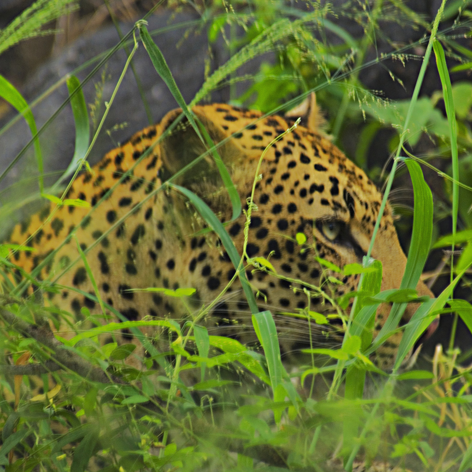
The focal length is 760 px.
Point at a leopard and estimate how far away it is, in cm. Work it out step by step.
Pixel: (198, 260)
Opposite edges: (5, 242), (392, 220)
Apparent span = sqrt((392 - 5)^2 + (242 - 220)^2) = 388 px
Real span: about 40.5 cm
Distance from the camera = focal length * real span / apparent span = 760 * 40.5 / 388 = 79.3 cm
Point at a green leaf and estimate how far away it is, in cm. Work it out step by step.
Pixel: (191, 117)
Opposite edges: (140, 26), (240, 215)
Apparent span = sqrt((240 - 140)^2 + (215 - 26)^2) = 214 px
Real span: about 16.1 cm
Distance from the camera = focal length * real span / apparent span = 760 * 16.1 / 214 = 57.2 cm
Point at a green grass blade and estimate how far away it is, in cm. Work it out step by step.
Pixel: (453, 133)
Opposite edges: (439, 42), (453, 275)
Apparent span = sqrt((453 - 439)^2 + (275 - 42)^2) = 233 px
Real span: about 17.6 cm
Distance from the camera = focal length * real span / apparent span = 760 * 17.6 / 233 = 57.4 cm
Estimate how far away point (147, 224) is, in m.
0.777
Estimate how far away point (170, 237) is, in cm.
77.5
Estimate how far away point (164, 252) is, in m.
0.775
